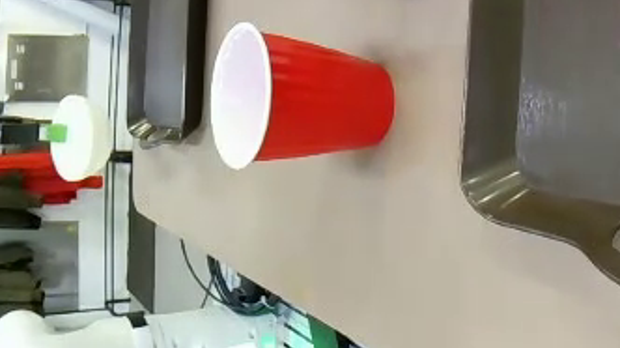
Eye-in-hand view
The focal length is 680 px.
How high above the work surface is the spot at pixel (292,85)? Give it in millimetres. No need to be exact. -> 89 mm.
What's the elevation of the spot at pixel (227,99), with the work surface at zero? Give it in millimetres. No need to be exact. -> 104 mm.
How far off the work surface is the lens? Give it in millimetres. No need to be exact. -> 280 mm.
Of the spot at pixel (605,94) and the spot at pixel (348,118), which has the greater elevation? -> The spot at pixel (348,118).
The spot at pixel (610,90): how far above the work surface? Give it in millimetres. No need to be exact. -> 0 mm.
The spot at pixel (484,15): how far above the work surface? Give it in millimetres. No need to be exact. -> 20 mm.
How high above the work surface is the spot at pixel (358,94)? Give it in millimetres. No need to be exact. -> 33 mm.
